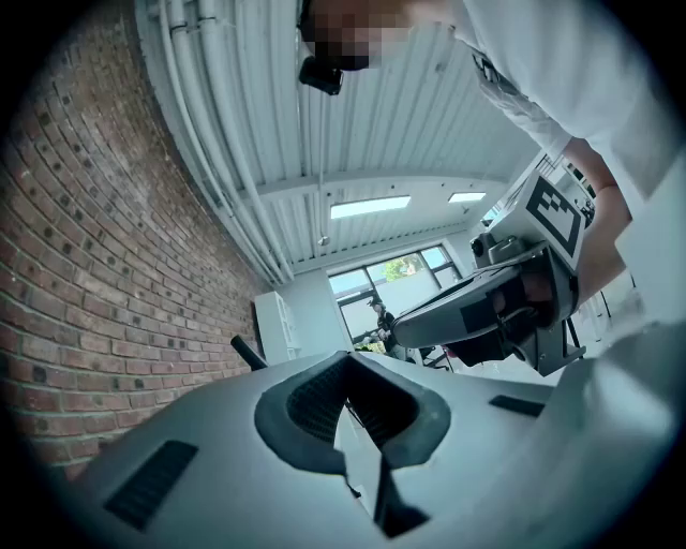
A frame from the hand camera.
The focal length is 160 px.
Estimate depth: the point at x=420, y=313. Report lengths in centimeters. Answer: 10.8 centimeters.
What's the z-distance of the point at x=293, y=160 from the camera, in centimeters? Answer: 153.2 centimeters.
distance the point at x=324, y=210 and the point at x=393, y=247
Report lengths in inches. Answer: 86.3 inches.
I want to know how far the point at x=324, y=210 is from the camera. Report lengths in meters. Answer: 2.428 meters.
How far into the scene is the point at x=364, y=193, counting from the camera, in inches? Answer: 94.2 inches.
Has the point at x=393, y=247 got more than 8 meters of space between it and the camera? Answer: No.
